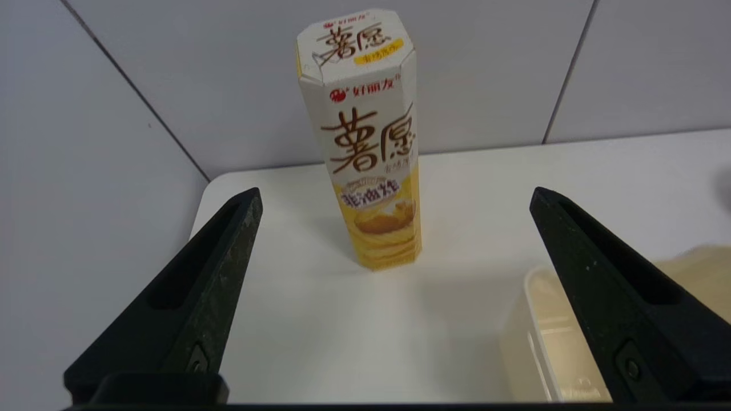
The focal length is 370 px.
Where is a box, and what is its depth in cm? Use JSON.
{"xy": [356, 53], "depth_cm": 18.1}
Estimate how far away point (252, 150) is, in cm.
42.7
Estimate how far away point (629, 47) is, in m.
0.300
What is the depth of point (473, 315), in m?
0.318
